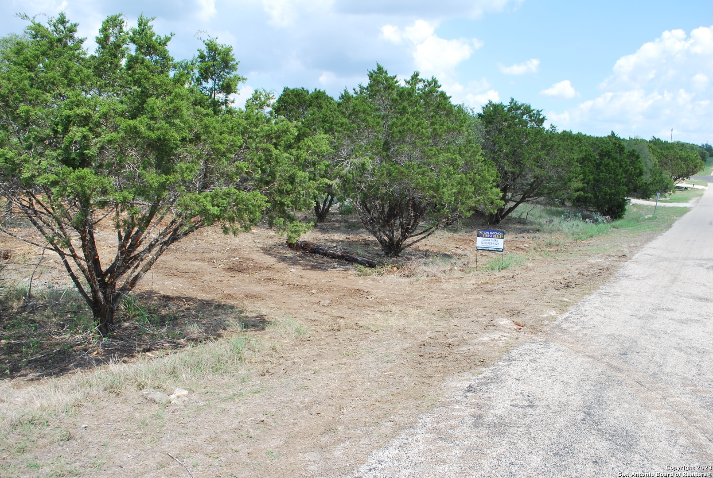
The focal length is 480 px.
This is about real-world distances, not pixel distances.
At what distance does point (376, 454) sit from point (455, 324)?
4.45 m

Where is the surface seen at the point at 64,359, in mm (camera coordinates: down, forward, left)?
(1794, 7102, 4349)

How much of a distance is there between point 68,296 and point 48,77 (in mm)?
4977

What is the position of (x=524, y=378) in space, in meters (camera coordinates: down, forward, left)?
(1.62, 5.54, -1.95)

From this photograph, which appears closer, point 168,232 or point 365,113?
point 168,232

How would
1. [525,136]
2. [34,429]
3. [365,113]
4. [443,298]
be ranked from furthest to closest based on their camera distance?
[525,136]
[365,113]
[443,298]
[34,429]

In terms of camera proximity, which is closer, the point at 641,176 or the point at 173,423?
the point at 173,423

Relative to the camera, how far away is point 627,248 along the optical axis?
668 inches

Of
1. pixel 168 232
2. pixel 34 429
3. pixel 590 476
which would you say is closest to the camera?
pixel 590 476

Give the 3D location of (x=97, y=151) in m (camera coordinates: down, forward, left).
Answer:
(-1.13, 6.12, 3.33)

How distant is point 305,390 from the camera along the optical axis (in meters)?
5.38

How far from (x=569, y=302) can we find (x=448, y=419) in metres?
5.83

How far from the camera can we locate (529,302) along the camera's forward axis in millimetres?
9352

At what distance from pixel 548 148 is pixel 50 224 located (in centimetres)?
2365

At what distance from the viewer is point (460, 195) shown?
49.8ft

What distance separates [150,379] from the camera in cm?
566

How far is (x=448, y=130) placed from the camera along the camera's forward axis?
51.9 feet

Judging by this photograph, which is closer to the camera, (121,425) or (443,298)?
(121,425)

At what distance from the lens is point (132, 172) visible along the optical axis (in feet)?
21.3

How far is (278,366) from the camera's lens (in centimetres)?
635

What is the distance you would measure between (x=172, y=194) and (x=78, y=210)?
47.1 inches

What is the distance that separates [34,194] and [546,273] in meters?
11.4

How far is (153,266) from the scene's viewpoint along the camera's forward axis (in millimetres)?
12602
